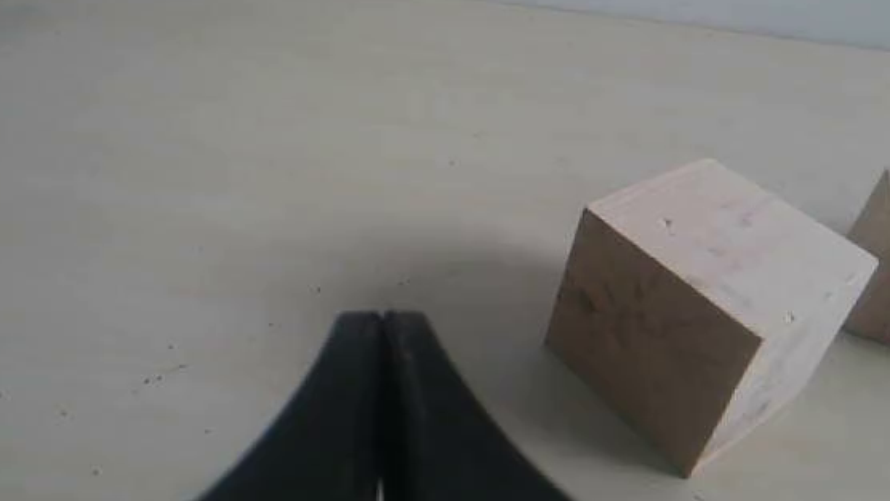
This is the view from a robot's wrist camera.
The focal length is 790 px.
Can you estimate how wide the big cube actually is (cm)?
about 11.1 cm

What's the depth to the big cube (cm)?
about 26.3 cm

